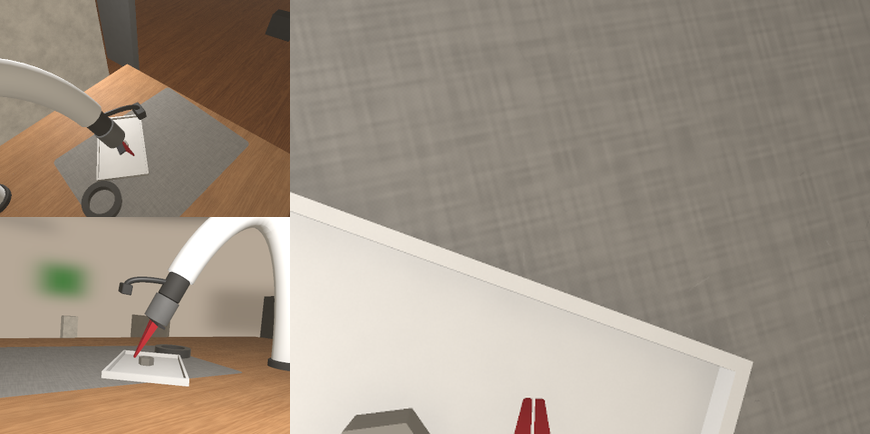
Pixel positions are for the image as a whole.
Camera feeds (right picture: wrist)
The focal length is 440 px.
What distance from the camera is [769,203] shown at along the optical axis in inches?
7.72

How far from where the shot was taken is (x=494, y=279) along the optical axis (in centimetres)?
14.8

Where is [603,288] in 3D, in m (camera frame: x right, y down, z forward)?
(0.008, 0.028, 0.171)

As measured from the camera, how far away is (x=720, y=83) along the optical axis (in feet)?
0.651

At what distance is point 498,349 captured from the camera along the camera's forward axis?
0.155 metres

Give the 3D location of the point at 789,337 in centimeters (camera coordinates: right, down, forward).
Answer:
(8.5, 5.1, 18.9)

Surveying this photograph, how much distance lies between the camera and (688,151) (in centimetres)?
19.0

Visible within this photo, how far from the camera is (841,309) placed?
198 millimetres

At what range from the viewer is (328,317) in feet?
0.463

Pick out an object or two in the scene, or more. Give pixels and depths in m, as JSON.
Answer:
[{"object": "tray", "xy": [310, 331], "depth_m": 0.139}]

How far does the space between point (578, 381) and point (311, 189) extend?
118 mm

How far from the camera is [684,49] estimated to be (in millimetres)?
196

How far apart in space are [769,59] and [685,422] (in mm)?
157
